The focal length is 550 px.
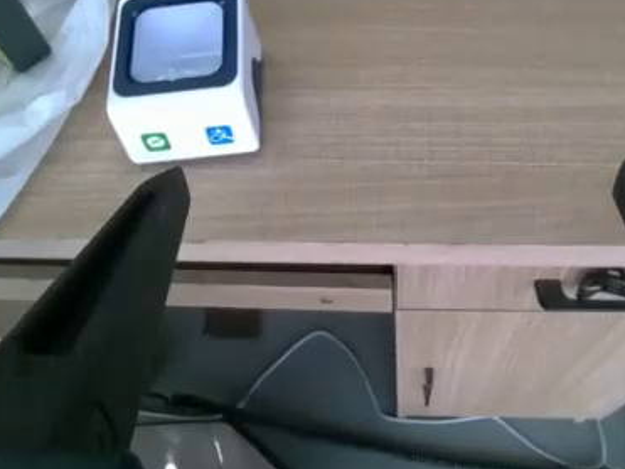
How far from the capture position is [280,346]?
1.07 meters

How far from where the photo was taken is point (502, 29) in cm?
46.1

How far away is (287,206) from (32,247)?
179 millimetres

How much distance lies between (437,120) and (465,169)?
0.05 metres

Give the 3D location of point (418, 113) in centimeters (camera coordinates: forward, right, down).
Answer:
(42.0, 8.4, -9.5)

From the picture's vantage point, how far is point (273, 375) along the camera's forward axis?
1.06 metres

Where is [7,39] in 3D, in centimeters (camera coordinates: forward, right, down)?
(46.5, -25.2, -16.2)

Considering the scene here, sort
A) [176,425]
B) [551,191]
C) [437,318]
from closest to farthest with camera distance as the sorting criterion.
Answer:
[551,191] < [437,318] < [176,425]

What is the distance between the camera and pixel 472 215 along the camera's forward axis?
1.224 ft

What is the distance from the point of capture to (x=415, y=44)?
18.05 inches

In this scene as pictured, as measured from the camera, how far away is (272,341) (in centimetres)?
107.4

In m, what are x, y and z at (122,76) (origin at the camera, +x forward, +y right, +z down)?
(0.376, -0.127, -0.107)

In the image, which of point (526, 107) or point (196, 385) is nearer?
point (526, 107)

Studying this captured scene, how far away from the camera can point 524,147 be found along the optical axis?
398 mm

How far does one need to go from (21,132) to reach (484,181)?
13.31 inches

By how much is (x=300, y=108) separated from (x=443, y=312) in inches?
8.94

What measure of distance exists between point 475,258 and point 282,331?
0.74 m

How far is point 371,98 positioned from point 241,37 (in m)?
0.11

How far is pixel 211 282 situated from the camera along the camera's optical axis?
17.36 inches

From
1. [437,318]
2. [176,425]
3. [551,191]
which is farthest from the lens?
[176,425]

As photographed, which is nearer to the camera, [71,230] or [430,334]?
[71,230]

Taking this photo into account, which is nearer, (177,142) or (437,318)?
(177,142)

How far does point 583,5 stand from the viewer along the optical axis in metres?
0.47
